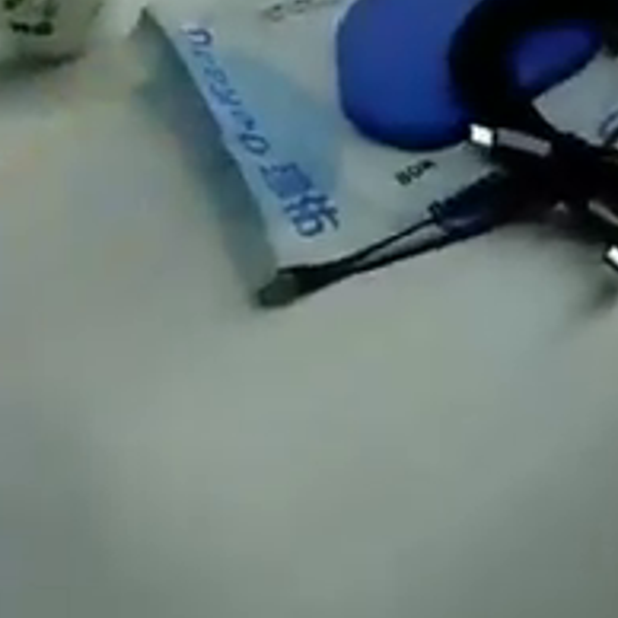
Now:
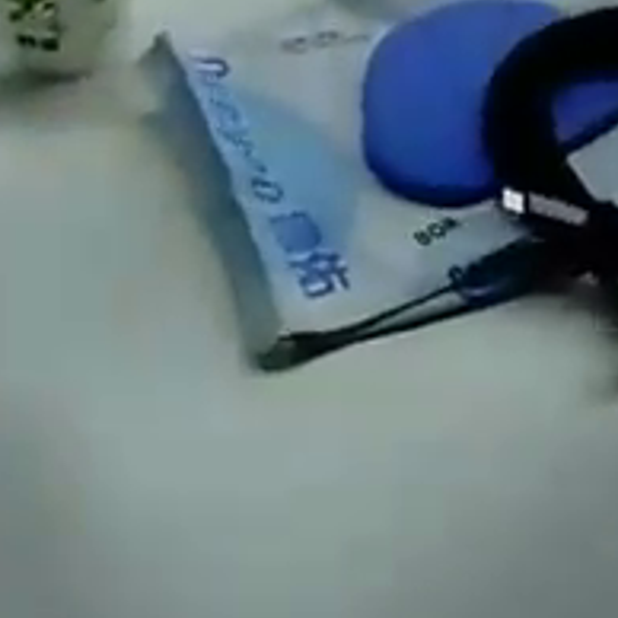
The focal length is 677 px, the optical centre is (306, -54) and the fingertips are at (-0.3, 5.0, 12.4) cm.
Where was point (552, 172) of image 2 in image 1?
[519, 112]
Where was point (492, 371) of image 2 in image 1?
[476, 298]
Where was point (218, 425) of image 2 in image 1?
[226, 361]
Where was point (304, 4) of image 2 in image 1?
out of view
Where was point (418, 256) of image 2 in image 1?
[400, 194]
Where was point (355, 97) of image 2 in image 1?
[330, 55]
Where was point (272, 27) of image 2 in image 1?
out of view
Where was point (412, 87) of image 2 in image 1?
[383, 43]
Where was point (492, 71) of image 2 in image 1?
[456, 26]
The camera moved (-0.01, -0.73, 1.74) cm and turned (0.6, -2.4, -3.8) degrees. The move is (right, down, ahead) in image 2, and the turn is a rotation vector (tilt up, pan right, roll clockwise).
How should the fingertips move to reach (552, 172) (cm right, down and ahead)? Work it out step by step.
Same point in image 1: (519, 112)
Lens distortion: too large to triangulate
Depth ≈ 17.7 cm
Right of the camera ≈ 7.1 cm
Down from the camera ≈ 6.5 cm
From the fingertips = (right, down, depth) − fingertips = (7.1, 6.5, 17.7) − (-0.3, 5.0, 12.4) = (7.4, 1.5, 5.3) cm
Is that point where the fingertips would close? no
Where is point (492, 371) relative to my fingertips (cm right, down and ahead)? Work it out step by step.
Same point in image 1: (476, 298)
Lens distortion: too large to triangulate
Depth ≈ 14.4 cm
Right of the camera ≈ 4.8 cm
Down from the camera ≈ 10.9 cm
From the fingertips = (right, down, depth) − fingertips = (4.8, 10.9, 14.4) − (-0.3, 5.0, 12.4) = (5.1, 5.9, 2.0) cm
Is that point where the fingertips would close? no
